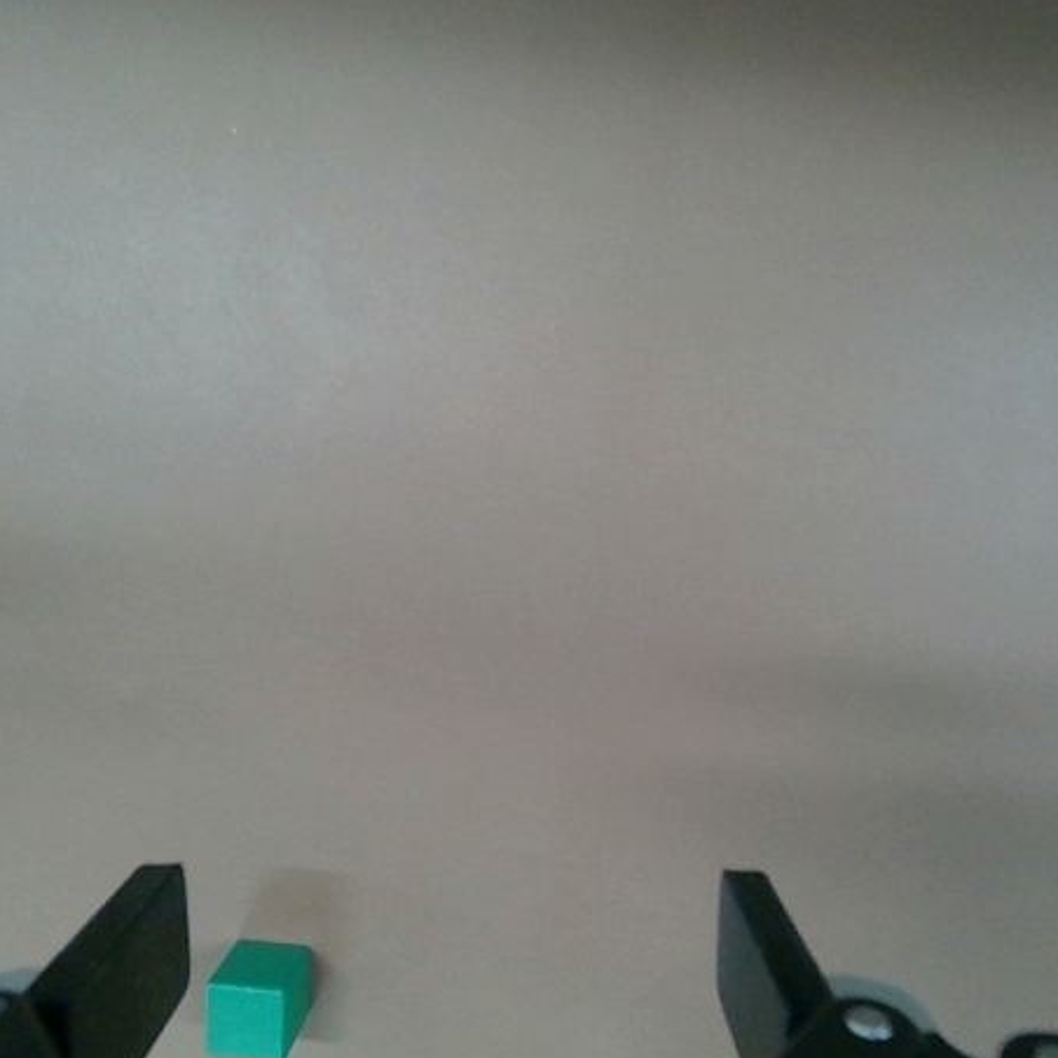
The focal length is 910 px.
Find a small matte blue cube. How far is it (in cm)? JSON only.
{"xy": [260, 993], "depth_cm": 53.7}
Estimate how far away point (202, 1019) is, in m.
0.598
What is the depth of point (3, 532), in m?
0.565
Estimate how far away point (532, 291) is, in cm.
52.2
